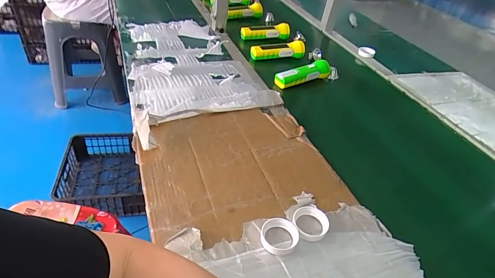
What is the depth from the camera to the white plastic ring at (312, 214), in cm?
48.6
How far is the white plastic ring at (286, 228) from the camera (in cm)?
46.5
